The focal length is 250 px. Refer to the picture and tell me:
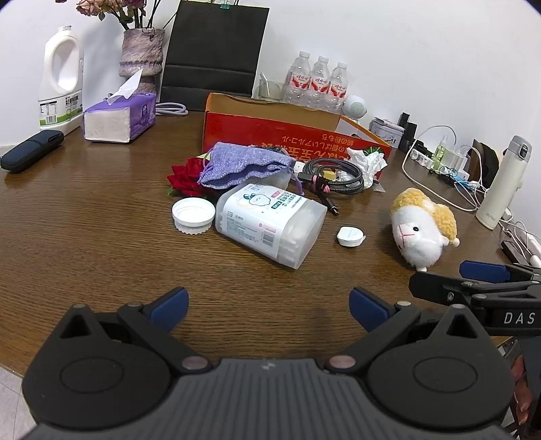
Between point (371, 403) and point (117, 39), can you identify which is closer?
point (371, 403)

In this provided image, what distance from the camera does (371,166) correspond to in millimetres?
362

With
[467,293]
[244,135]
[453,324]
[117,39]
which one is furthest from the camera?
[117,39]

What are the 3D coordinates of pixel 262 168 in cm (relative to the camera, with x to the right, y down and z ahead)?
(-0.7, -5.6, 23.5)

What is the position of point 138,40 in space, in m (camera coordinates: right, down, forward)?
(-0.356, -0.504, 0.473)

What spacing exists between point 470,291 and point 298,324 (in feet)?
0.399

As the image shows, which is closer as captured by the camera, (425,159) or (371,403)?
(371,403)

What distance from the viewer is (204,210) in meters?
0.232

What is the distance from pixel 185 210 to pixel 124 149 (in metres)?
0.230

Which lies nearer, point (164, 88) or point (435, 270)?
point (435, 270)

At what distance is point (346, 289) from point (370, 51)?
835 millimetres

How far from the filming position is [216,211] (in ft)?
0.718

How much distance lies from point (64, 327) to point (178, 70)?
2.276 ft

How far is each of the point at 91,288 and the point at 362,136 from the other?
0.544 meters

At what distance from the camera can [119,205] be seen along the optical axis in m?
0.238

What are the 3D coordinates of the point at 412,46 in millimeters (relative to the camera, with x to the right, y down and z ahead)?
(516, -655, 633)

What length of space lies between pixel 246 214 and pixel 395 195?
32.9 cm

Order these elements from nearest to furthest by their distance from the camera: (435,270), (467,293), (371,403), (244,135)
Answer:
(371,403) → (467,293) → (435,270) → (244,135)

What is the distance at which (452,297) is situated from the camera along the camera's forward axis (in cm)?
12.3

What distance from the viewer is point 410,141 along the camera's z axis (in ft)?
2.520

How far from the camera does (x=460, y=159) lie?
26.83 inches

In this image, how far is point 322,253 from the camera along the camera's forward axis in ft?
0.804

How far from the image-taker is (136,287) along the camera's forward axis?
0.167 m
